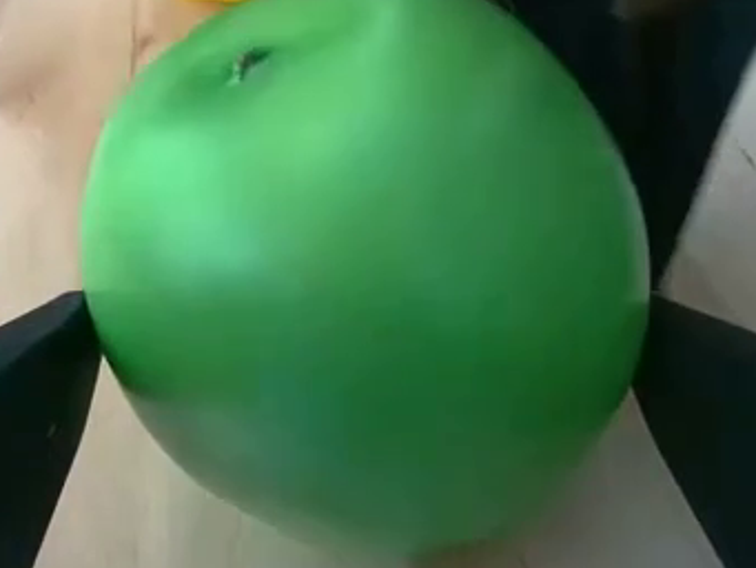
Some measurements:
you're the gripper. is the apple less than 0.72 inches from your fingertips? no
